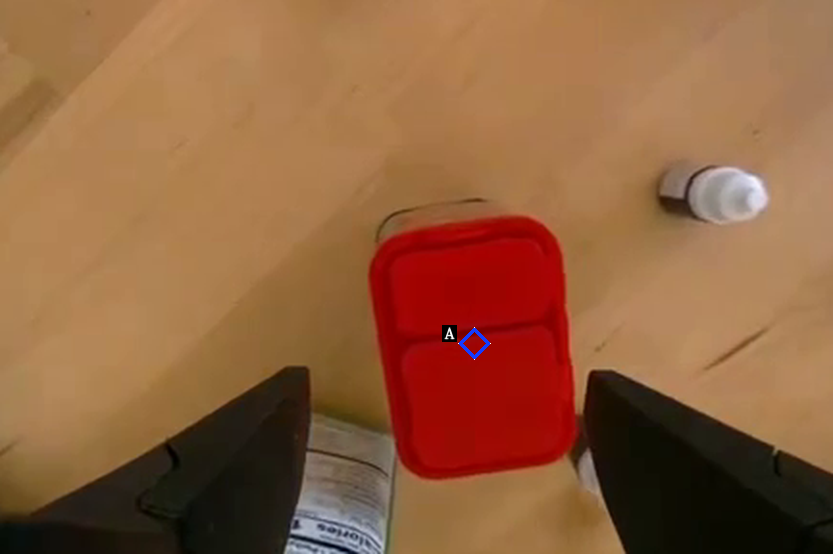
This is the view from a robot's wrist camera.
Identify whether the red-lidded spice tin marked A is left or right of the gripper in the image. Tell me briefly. Right, no doubt.
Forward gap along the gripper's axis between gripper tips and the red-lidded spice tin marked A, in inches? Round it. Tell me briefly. Estimated 2 inches.
